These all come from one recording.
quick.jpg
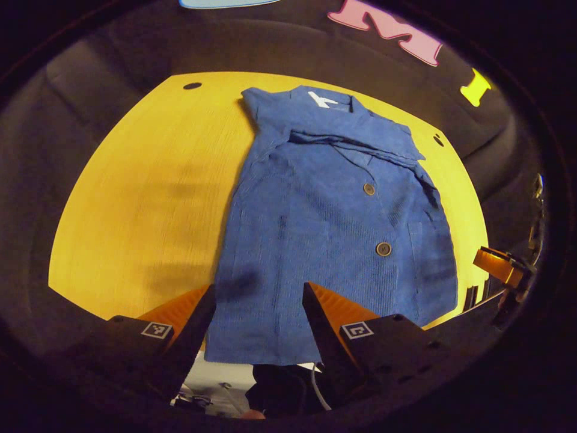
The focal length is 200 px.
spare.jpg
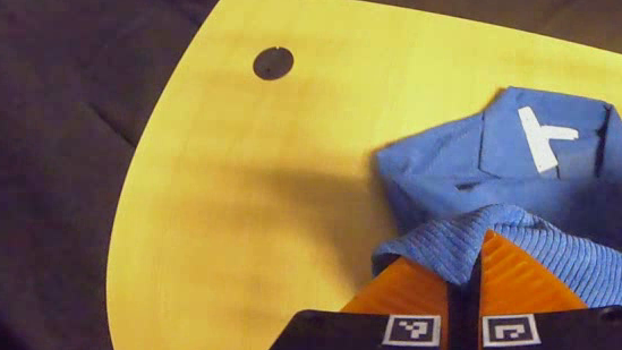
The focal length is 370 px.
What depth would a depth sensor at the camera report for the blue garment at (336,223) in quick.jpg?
~9.4in
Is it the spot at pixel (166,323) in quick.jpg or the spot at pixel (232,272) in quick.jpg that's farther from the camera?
The spot at pixel (232,272) in quick.jpg
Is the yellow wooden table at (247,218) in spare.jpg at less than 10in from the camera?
No
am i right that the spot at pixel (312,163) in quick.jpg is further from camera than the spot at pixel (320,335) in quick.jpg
Yes
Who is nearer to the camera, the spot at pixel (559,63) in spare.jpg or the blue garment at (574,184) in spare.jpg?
The blue garment at (574,184) in spare.jpg
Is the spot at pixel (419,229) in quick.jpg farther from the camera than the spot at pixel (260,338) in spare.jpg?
No
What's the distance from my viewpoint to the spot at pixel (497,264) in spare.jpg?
~4.2in
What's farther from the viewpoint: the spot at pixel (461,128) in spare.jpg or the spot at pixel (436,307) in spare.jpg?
The spot at pixel (461,128) in spare.jpg
